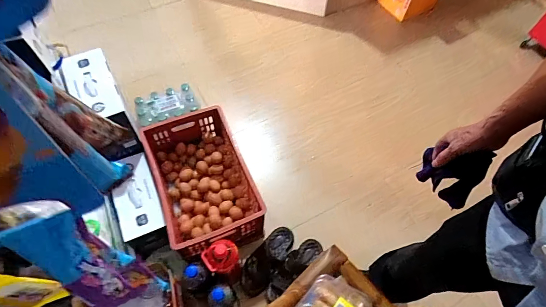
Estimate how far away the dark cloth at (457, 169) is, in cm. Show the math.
Edge pixels: (492, 151), (451, 208)
Physical size ~ 14.6 cm
Apparent size = sqrt((492 - 451)**2 + (208 - 151)**2) = 70 px
Focal length ~ 330 px
Distance from the camera = focal length * physical size / apparent size = 330 * 14.6 / 70 = 68.8 cm
